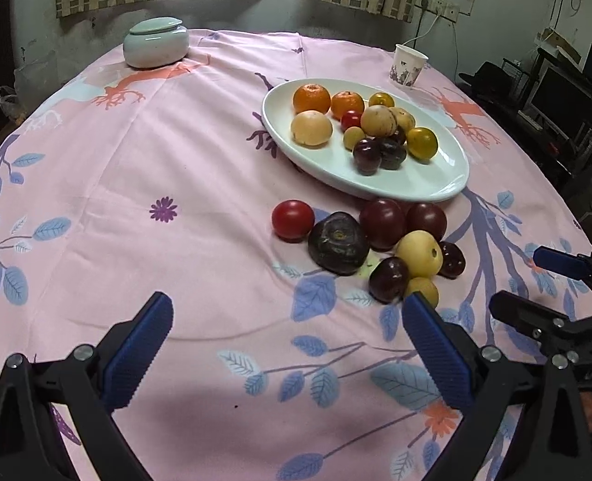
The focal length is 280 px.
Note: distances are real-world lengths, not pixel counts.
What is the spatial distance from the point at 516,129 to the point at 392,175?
3.482ft

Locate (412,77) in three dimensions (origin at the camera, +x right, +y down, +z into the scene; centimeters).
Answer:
(24.1, -32.3, 47.2)

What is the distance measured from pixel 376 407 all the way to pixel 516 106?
1.47 m

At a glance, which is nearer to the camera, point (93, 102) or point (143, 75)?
point (93, 102)

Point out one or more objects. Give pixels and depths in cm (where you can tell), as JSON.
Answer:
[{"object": "dark brown fruit", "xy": [338, 243], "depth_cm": 20.3}, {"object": "pale yellow fruit", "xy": [419, 253], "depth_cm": 19.6}, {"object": "paper cup", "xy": [407, 65], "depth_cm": 45.0}, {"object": "red tomato", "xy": [292, 220], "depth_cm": 20.8}, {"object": "white plate", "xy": [434, 187]}, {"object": "pale green lidded jar", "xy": [156, 42], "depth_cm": 37.5}]

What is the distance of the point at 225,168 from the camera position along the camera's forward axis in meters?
0.26

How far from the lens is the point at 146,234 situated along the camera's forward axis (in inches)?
8.01

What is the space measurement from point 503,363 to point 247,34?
76.7cm

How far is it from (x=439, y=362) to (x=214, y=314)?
0.14m

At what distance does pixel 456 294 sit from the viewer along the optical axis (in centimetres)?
21.3

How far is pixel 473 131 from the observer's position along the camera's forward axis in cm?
41.4

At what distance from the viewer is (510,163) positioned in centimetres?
36.8

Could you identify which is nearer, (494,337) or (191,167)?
(494,337)

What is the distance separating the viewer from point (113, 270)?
17.8 centimetres

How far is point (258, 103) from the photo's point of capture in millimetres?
355

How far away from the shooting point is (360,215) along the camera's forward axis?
0.23m

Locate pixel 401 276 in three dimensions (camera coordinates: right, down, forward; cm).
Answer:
(7.2, 2.5, 18.3)

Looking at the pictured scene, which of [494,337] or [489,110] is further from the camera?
[489,110]
